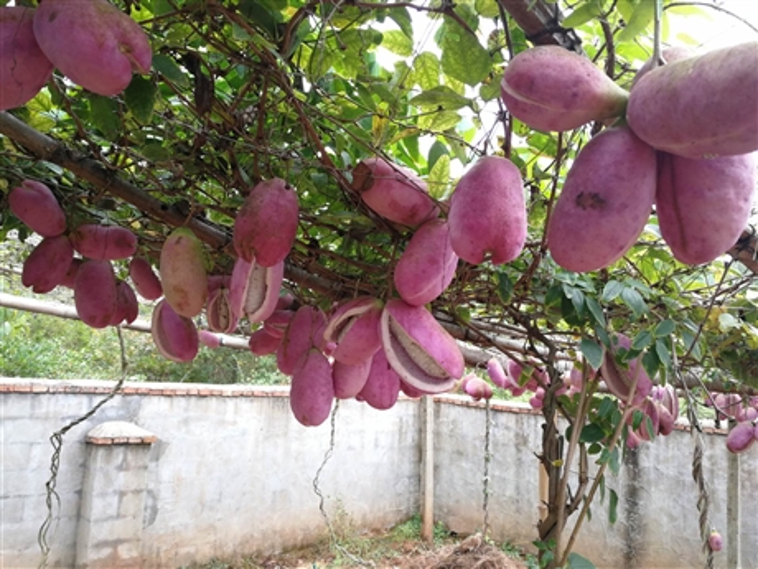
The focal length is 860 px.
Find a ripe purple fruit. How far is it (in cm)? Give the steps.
Position in the image: (488, 213)
Opposite edges: (481, 261), (495, 157)
Size in the image = sqrt((495 - 481)^2 + (261 - 157)^2) = 105 px
Physical size: about 10.7 cm
Distance = focal length * physical size / size in the image = 860 * 10.7 / 105 = 87.6 cm
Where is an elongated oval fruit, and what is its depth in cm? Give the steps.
Position in the image: (603, 202)
Opposite edges: (570, 269), (635, 136)
Size in the image = sqrt((635 - 570)^2 + (269 - 136)^2) = 148 px
Physical size: about 13.9 cm
Distance = focal length * physical size / size in the image = 860 * 13.9 / 148 = 80.8 cm
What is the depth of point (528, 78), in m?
0.825
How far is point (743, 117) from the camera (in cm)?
77.4
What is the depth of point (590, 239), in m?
0.812
